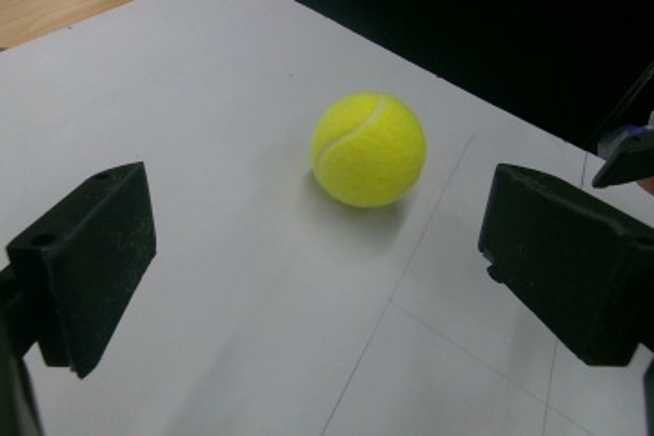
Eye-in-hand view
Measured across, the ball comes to 6.3 centimetres.
